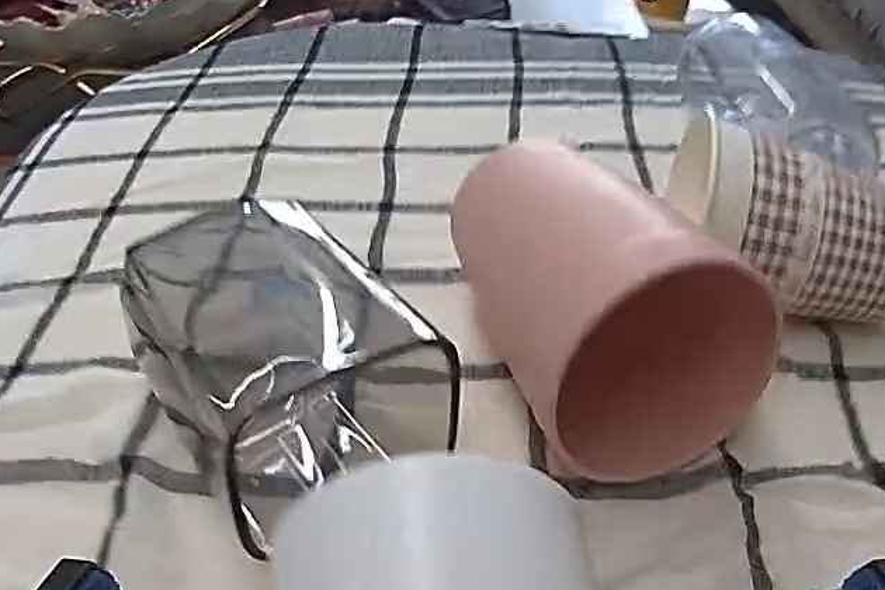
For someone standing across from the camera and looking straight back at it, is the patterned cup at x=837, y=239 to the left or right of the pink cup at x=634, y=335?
Left.
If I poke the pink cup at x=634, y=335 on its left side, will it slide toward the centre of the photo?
No.
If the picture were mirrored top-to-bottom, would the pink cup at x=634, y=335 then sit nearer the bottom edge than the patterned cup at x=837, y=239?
No.
